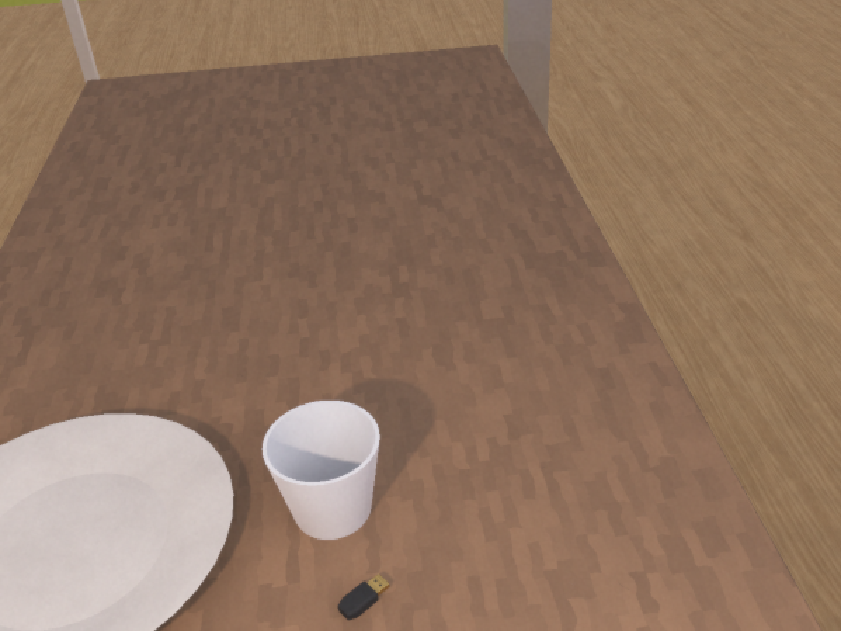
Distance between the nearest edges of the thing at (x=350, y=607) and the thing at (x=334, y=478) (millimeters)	47mm
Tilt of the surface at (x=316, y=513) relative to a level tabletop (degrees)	80°
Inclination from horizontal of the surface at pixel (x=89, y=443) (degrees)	19°
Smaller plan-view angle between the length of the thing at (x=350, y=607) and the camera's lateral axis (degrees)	42°
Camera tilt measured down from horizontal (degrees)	37°
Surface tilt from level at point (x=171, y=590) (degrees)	19°
